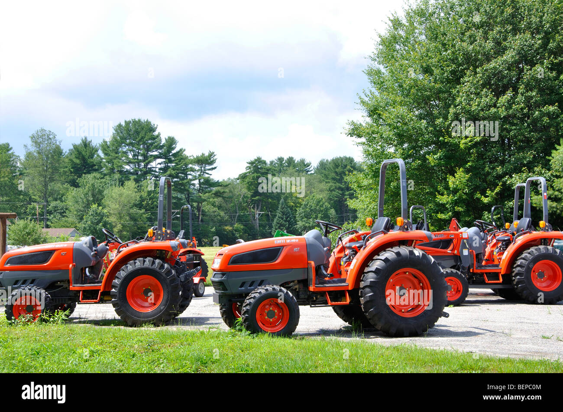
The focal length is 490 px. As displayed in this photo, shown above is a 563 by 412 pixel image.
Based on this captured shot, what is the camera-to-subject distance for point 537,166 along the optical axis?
827 inches

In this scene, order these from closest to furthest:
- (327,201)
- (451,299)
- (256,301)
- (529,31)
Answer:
1. (256,301)
2. (451,299)
3. (529,31)
4. (327,201)

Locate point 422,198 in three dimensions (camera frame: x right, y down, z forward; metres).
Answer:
(6.74, -0.37, 23.30)

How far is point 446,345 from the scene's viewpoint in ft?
21.1

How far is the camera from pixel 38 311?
8.42m

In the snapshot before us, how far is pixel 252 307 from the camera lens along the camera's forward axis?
6.55 m

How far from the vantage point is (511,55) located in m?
21.0

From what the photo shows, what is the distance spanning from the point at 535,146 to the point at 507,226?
9804 mm

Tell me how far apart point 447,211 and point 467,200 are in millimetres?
994

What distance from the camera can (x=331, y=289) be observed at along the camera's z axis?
7.11 metres

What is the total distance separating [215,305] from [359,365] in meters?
7.24

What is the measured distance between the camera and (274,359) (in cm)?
518

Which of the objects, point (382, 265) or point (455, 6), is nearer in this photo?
point (382, 265)

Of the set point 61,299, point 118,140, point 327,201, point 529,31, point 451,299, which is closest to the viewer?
point 61,299

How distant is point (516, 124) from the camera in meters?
21.1

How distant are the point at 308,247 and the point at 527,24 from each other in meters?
19.8

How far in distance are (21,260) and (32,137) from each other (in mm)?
67042

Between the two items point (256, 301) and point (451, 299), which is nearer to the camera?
point (256, 301)

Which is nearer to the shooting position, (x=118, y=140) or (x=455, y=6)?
(x=455, y=6)

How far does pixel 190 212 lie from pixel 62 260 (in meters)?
5.58

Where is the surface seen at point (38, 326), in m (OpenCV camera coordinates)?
(-3.71, 1.84, 7.41)

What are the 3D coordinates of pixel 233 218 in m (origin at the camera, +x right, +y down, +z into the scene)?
(-6.33, 1.72, 64.25)

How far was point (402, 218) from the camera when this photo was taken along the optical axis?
7.24 m
